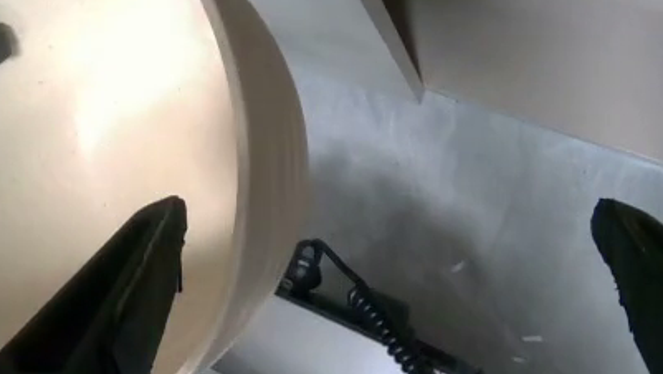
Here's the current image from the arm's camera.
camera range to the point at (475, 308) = 646 millimetres.
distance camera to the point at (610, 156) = 622 millimetres.
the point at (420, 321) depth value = 666 millimetres.
